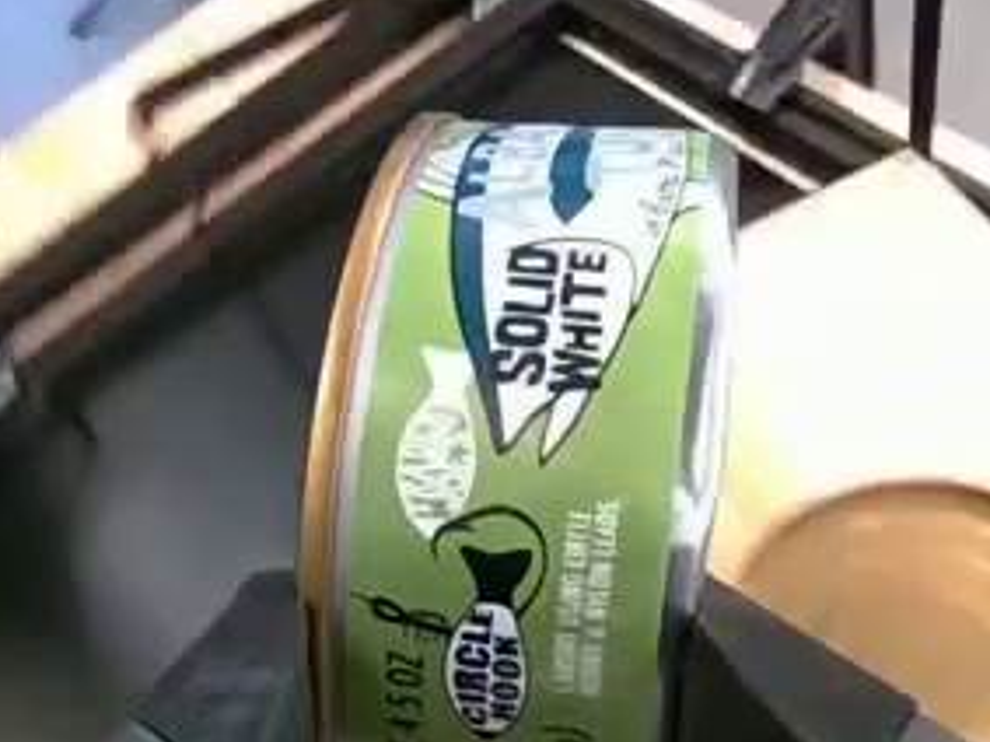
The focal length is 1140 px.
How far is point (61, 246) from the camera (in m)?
0.515
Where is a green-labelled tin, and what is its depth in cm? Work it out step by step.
Pixel: (512, 456)
Opposite edges: (314, 455), (712, 512)
Size in pixels = √((712 - 314)² + (512 - 455)²) = 402 px
True size ≈ 3.3 cm
Depth = focal length · true size / size in pixels = 1140 · 3.3 / 402 = 9.4 cm
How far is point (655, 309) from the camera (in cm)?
9.1
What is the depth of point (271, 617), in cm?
9.4
